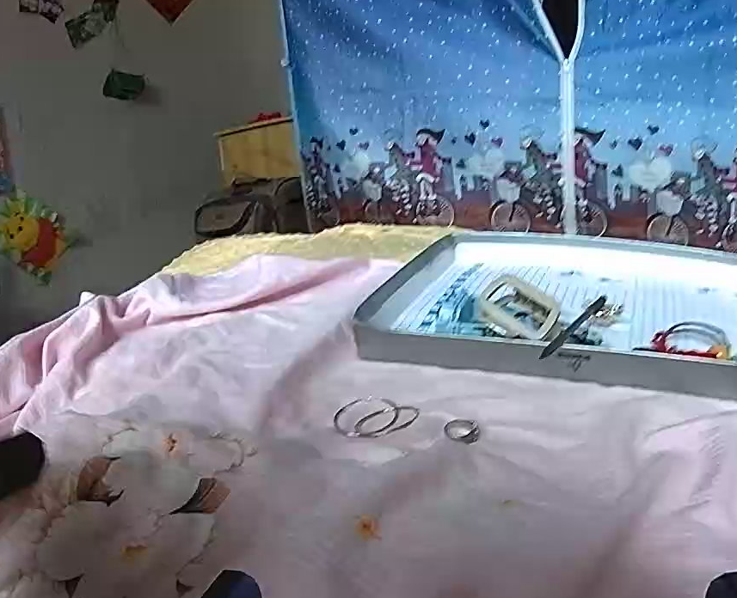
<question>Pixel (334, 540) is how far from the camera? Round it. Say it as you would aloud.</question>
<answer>Seven inches.</answer>
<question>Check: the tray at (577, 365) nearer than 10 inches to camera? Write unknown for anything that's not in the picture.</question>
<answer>No.</answer>
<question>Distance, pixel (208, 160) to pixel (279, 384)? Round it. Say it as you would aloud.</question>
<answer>Ninety-eight inches.</answer>
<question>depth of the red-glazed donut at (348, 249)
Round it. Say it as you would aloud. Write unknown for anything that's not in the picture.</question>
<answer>unknown</answer>
